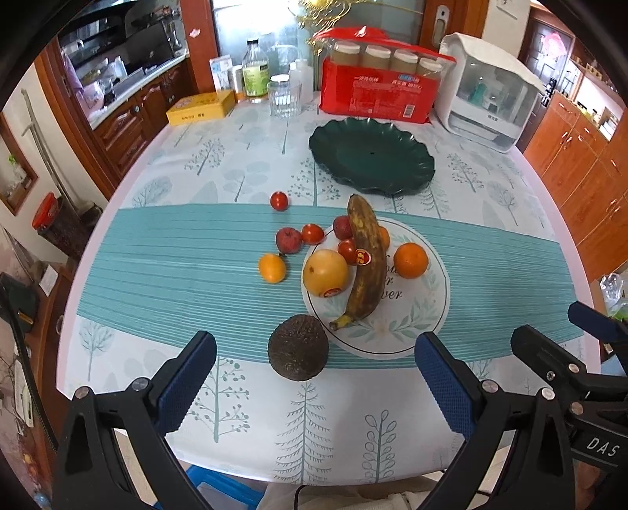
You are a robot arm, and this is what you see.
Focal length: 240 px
What's the depth of the surface at (411, 249) in this frame?
[A] 28.5 cm
[B] 19.4 cm
-> A
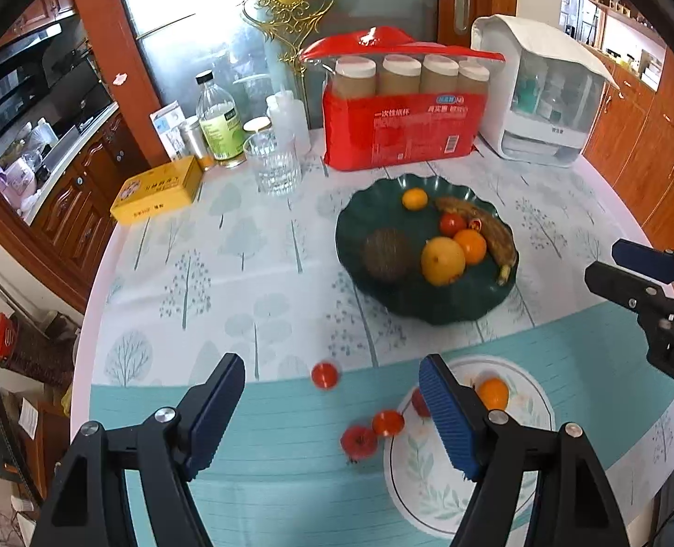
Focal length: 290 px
What's the depth of the surface at (309, 414) in this frame?
[A] 26.2 cm
[B] 13.4 cm
-> A
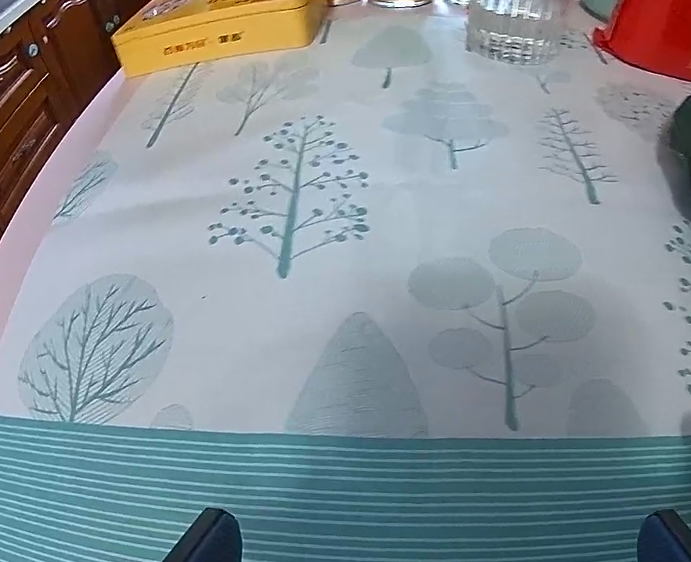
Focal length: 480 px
What's the depth of the surface at (95, 439) in this frame?
[A] 10.9 cm
[B] 18.9 cm
-> B
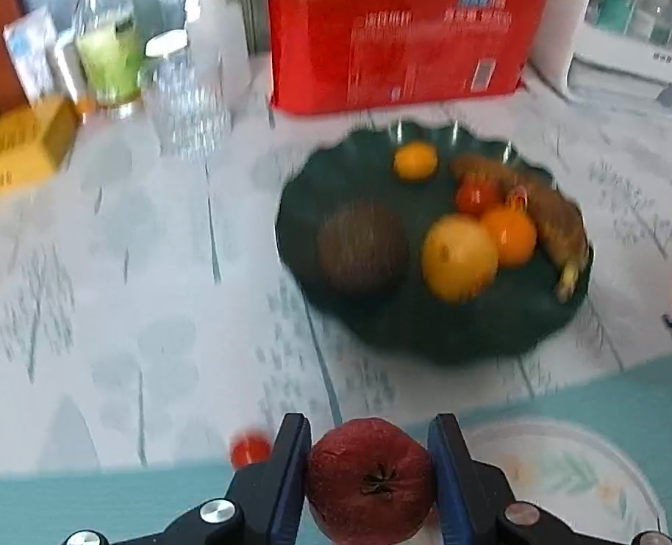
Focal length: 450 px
What's the depth of the surface at (156, 155) in this frame?
[A] 42.6 cm
[B] 12.8 cm
[C] 7.0 cm
[D] 23.3 cm
-> A
